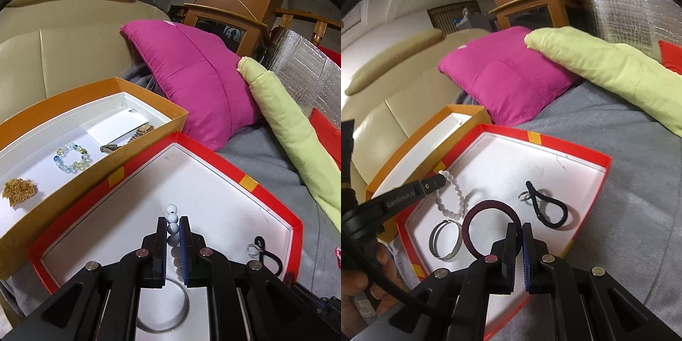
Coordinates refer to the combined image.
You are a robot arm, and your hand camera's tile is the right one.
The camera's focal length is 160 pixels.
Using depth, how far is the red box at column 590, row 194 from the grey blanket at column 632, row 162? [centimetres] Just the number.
9.6
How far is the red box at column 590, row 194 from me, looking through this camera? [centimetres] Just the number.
17.5
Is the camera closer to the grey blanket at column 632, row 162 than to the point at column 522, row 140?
yes
